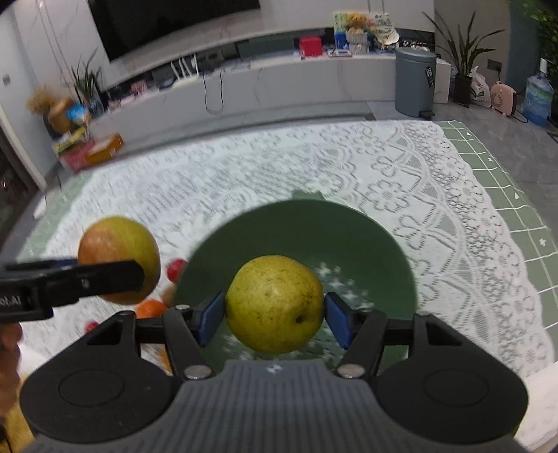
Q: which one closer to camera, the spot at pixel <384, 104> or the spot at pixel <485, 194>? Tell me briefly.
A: The spot at pixel <485, 194> is closest.
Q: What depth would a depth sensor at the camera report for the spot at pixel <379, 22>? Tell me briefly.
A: Around 1187 millimetres.
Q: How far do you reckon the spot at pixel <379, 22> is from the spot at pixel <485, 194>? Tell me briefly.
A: 1637 millimetres
